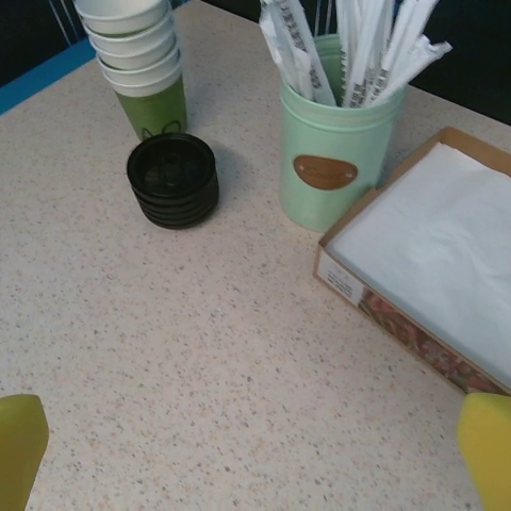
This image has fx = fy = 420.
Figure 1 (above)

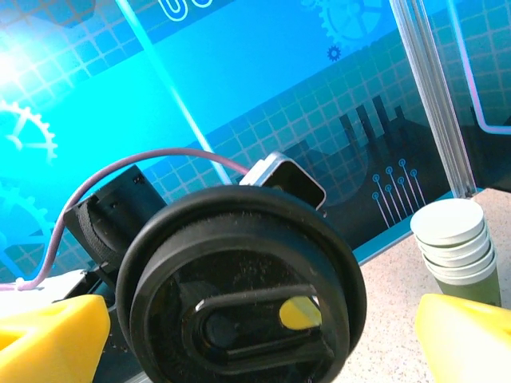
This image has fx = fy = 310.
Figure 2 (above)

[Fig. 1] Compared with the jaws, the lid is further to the left in the image.
